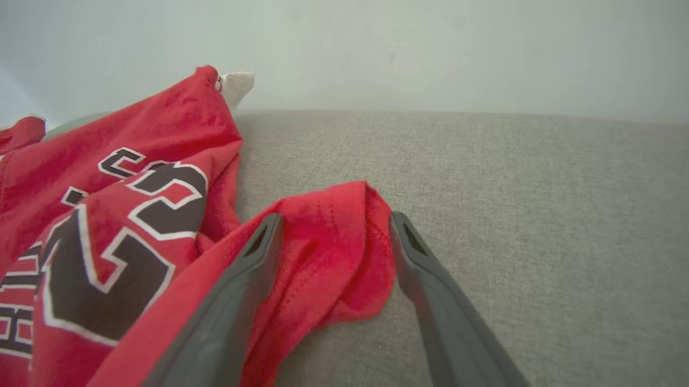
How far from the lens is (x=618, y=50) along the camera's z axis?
0.936 ft

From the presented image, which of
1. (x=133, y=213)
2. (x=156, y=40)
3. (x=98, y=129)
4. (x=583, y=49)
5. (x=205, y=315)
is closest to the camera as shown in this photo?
(x=205, y=315)

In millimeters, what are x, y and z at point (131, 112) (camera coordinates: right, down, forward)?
(-171, -65, 209)

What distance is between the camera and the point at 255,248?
0.092 metres

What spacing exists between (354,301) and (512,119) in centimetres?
23.9

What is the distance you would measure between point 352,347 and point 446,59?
367 mm

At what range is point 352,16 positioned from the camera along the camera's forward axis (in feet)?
1.144

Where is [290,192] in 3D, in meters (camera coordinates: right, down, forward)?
(-0.038, 0.000, 0.193)

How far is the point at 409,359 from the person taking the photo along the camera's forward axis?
11.0 cm

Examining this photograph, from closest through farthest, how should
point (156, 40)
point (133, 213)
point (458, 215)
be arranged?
point (133, 213) → point (458, 215) → point (156, 40)

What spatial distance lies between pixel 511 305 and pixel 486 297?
1.1cm

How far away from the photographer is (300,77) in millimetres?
432

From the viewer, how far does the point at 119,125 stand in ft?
0.673

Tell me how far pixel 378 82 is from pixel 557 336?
1.218 feet

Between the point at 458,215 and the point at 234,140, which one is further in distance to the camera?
the point at 234,140

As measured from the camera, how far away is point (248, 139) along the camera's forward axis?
10.46 inches

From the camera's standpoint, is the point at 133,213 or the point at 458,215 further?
the point at 458,215

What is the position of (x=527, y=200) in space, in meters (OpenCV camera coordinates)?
(0.119, 0.005, 0.168)

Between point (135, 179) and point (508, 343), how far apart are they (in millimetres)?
209

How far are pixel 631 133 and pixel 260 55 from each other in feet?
1.534

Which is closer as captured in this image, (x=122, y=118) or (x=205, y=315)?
(x=205, y=315)

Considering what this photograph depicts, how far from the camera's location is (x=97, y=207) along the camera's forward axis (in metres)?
0.127

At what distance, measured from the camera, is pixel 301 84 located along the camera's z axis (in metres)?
0.440
